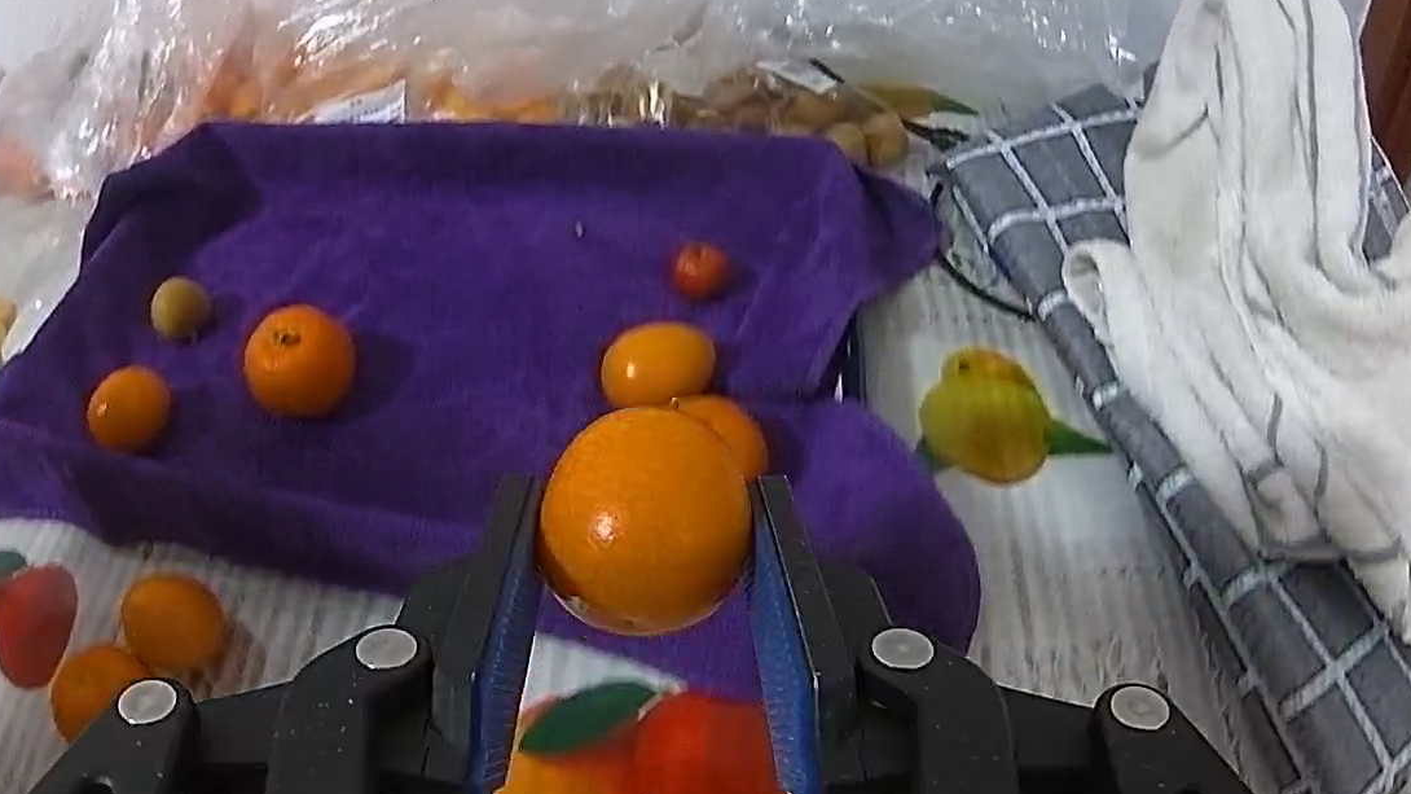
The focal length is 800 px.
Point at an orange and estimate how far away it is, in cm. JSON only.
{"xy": [645, 503], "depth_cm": 10.2}
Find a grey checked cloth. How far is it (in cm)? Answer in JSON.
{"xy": [1033, 181], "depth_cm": 30.8}
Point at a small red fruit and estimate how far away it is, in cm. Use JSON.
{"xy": [703, 270], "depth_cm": 30.6}
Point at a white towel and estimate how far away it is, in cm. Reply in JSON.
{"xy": [1308, 374], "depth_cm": 18.9}
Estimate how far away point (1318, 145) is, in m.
0.193
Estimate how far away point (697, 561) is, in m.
0.100
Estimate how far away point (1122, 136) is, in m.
0.314
